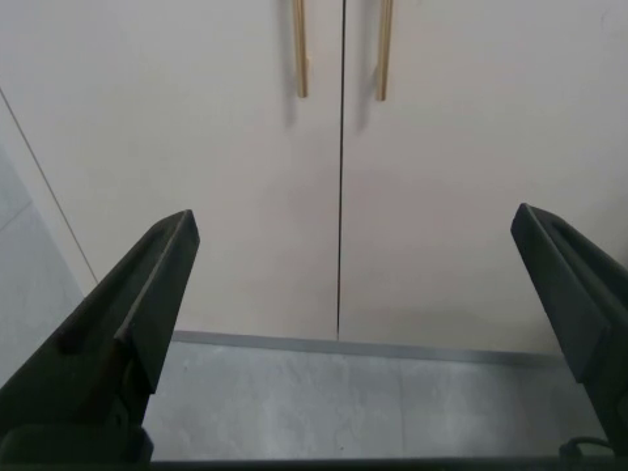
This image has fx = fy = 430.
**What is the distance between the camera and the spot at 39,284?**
0.615 m

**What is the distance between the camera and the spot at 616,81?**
0.415 m

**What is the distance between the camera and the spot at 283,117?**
0.479 m

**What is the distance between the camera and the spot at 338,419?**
0.736 m

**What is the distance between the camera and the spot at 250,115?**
0.482 m

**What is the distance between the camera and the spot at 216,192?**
0.554 m

